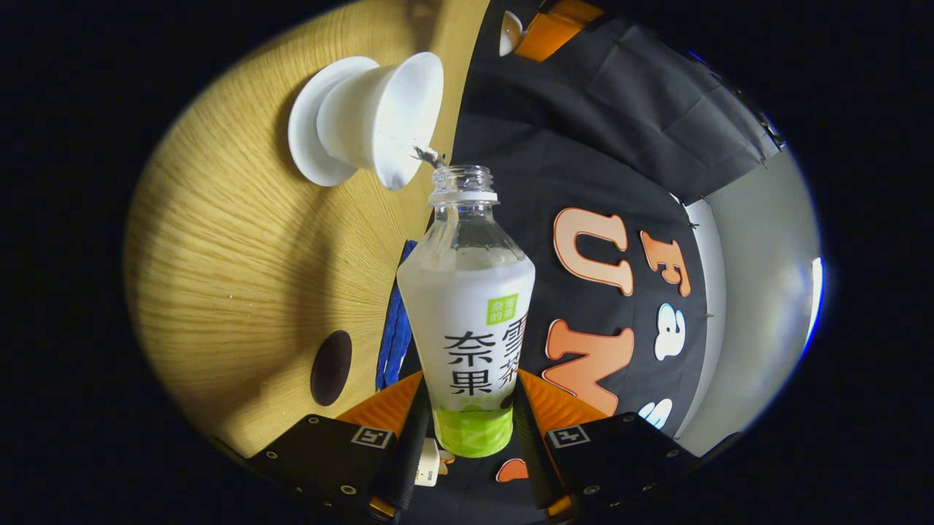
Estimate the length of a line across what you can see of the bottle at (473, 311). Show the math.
Physical span ~ 5.0 cm
Opposite edges: (404, 301), (524, 319)
Apparent span = sqrt((524 - 404)**2 + (319 - 301)**2) = 121 px
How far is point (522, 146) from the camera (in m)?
0.56
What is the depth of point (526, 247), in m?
0.56
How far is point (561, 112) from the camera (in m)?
0.51
